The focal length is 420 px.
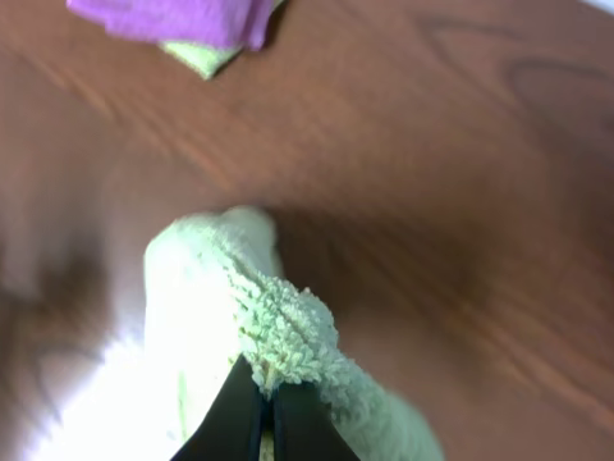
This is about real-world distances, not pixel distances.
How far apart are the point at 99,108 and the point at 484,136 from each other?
1.214ft

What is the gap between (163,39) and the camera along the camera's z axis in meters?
0.369

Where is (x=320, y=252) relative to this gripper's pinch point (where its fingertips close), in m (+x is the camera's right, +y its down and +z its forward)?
(0.021, -0.015, 0.278)

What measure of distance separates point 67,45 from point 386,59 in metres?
0.326

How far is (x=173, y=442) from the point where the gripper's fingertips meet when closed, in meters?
0.300

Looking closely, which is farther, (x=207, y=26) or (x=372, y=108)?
(x=372, y=108)

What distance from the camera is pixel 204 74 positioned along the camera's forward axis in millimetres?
392

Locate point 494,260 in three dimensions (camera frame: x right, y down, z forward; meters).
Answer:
(0.161, 0.026, 0.378)

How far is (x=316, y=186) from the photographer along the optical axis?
15.13 inches

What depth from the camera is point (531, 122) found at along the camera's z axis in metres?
0.404

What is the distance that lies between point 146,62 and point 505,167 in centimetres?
35.9

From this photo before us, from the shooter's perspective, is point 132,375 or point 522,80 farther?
point 522,80

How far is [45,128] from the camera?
0.385m

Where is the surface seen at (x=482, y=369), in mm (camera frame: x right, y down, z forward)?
(145, 115, 359)

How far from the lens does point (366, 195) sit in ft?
1.261

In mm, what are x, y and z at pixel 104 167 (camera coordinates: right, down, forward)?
(-195, -61, 380)

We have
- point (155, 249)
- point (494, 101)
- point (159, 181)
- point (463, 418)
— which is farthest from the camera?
point (494, 101)

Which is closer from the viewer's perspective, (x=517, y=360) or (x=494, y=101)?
(x=517, y=360)

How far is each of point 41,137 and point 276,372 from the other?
1.365ft

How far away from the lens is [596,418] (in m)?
0.356

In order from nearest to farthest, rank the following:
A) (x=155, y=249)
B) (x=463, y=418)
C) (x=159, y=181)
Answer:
1. (x=155, y=249)
2. (x=463, y=418)
3. (x=159, y=181)

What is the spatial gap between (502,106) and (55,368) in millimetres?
471

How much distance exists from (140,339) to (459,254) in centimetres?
29.0

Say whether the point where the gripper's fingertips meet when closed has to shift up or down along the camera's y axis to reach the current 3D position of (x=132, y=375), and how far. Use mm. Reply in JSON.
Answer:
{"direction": "down", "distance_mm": 92}

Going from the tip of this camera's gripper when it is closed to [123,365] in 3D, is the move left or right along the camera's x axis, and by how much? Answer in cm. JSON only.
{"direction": "left", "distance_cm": 15.0}

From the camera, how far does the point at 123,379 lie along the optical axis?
344mm

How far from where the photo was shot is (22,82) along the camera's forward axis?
0.393 meters
